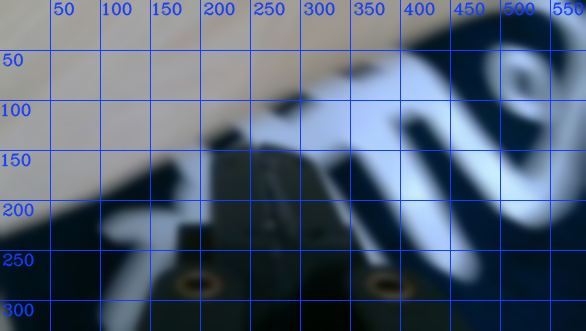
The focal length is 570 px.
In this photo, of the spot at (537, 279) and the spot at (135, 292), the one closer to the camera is the spot at (135, 292).
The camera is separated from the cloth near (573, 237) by 8.3 inches.
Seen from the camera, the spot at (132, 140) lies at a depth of 7.2 inches.
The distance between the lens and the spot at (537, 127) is 8.7 inches.
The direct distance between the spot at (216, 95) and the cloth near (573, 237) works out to 5.2 inches.
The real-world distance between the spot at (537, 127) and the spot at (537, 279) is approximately 2.2 inches.
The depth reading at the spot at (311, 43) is 8.7 inches.
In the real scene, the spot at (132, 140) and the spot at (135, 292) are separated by 2.1 inches, point to point.
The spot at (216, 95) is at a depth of 7.8 inches.
